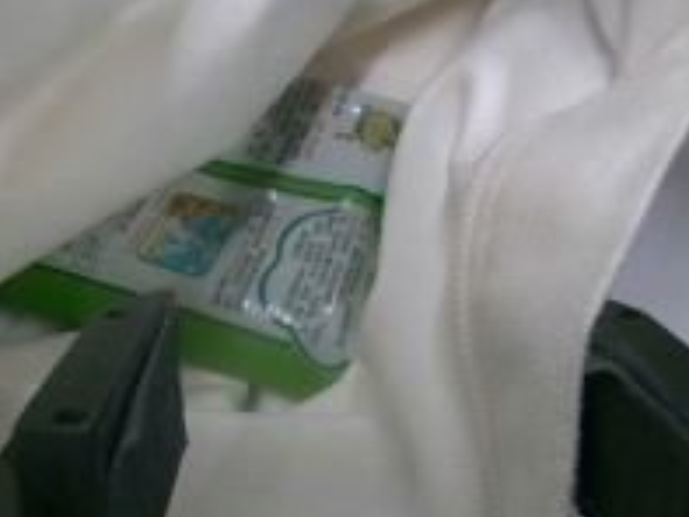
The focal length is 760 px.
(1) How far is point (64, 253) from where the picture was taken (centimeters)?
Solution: About 19.5 centimeters from the camera.
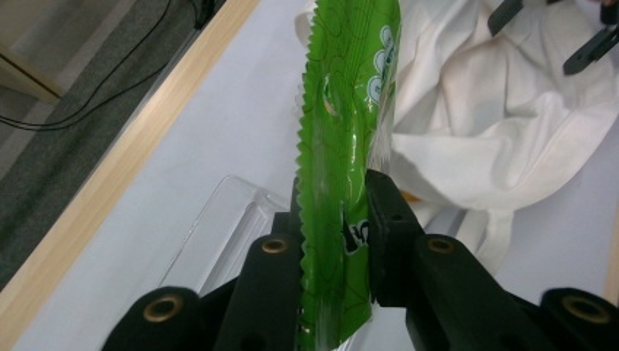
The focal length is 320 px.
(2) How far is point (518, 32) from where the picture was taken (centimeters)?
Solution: About 36.9 centimeters from the camera.
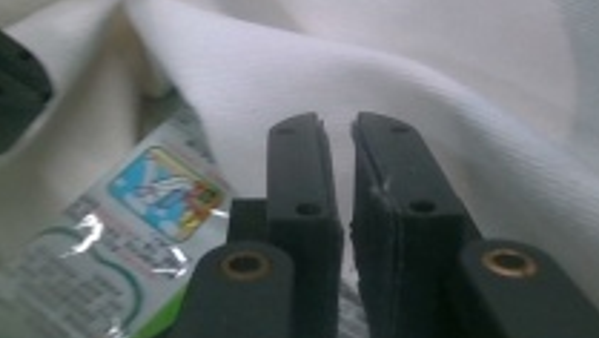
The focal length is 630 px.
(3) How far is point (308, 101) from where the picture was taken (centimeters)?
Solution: About 11.9 centimeters from the camera.
